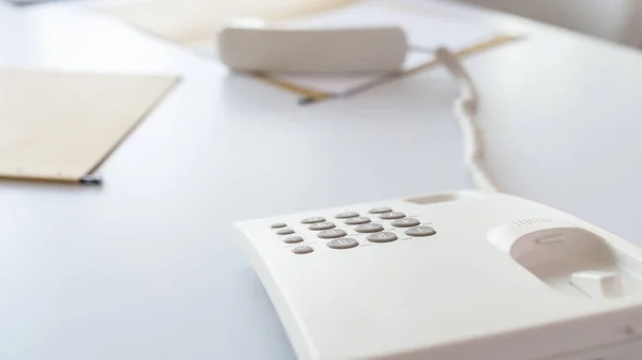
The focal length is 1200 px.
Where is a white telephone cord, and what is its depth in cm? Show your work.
Pixel: (468, 122)
Edge pixels: (447, 49), (486, 190)
Apparent size = √((486 − 447)² + (190 − 49)²) = 146 px
Actual size ≈ 12.0 cm
Depth = focal length × actual size / apparent size = 1200 × 12.0 / 146 = 98.6 cm
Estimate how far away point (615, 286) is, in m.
0.694
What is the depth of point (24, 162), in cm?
92.1
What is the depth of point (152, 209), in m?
0.856
